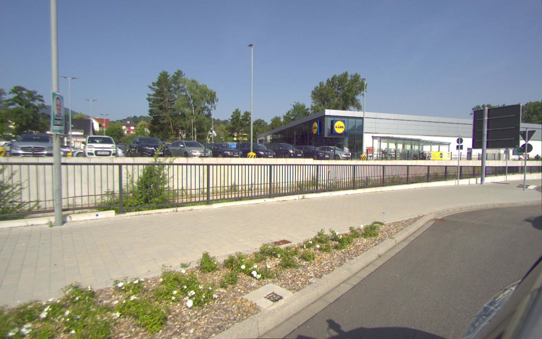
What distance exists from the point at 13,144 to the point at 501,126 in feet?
97.8

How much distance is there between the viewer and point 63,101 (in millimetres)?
6221

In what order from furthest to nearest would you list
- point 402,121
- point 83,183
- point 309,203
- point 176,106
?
1. point 176,106
2. point 402,121
3. point 83,183
4. point 309,203

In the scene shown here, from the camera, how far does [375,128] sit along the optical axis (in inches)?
1673

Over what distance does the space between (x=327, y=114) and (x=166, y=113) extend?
4920 centimetres

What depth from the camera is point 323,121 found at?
1598 inches

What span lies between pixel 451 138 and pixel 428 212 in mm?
47307

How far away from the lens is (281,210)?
27.2 ft

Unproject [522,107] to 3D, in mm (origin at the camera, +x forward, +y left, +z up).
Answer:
(19118, -17375, 3836)

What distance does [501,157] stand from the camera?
4484 centimetres

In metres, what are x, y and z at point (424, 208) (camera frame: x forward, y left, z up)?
(9.29, -5.20, -1.35)

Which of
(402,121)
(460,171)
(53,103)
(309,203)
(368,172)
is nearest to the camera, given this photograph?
(53,103)

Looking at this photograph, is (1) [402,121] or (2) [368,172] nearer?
(2) [368,172]

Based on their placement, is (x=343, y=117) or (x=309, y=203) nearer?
(x=309, y=203)

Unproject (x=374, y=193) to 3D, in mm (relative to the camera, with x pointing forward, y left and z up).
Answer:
(12866, -4923, -1188)

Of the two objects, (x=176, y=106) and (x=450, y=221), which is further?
(x=176, y=106)

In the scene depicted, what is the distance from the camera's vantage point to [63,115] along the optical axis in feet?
20.3

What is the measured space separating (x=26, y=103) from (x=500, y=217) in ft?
330

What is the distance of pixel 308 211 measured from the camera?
8.27 m

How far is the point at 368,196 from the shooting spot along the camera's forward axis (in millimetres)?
11728

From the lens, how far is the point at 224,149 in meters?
18.6

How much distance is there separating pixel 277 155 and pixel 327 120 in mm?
21128

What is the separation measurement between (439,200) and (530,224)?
3.83 meters
